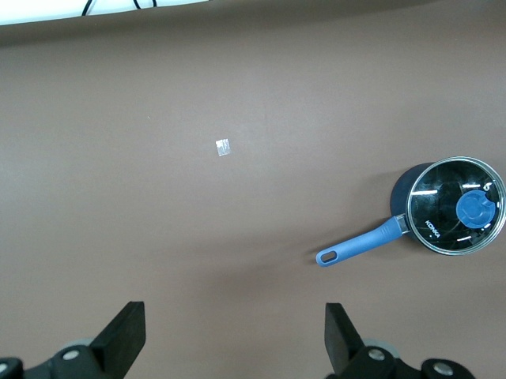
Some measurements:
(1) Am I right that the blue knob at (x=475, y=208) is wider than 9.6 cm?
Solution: no
